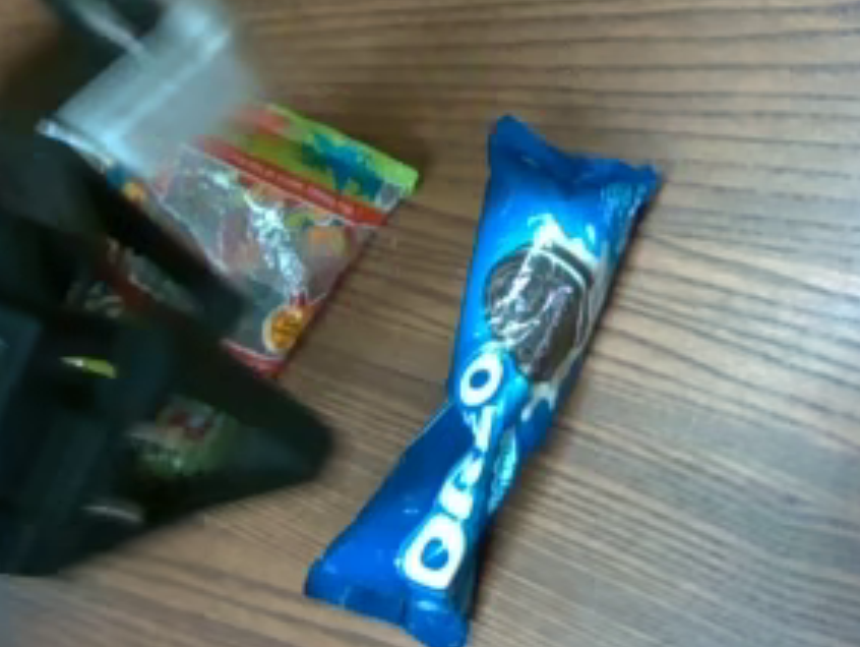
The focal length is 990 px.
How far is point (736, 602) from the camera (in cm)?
31.8
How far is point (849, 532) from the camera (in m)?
0.303
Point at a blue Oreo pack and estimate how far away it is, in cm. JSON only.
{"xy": [565, 199], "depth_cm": 32.9}
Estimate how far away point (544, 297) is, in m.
0.325
